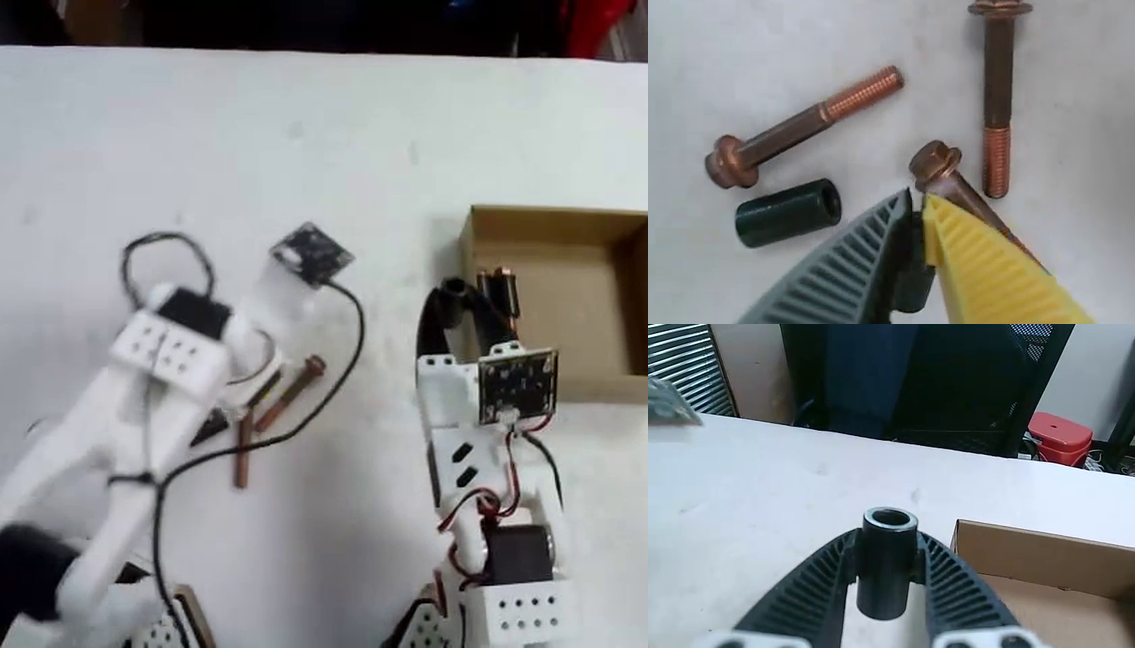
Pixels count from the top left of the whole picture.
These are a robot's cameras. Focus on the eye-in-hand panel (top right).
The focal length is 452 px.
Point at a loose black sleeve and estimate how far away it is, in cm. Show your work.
Pixel: (788, 213)
Endpoints: (736, 229), (840, 198)
Size in pixels = √((840 - 736)² + (229 - 198)²) = 109 px
Actual size ≈ 4.1 cm
Distance = focal length × actual size / size in pixels = 452 × 4.1 / 109 = 17.0 cm
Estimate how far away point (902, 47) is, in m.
0.167
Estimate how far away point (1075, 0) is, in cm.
15.7
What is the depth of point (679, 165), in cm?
18.6
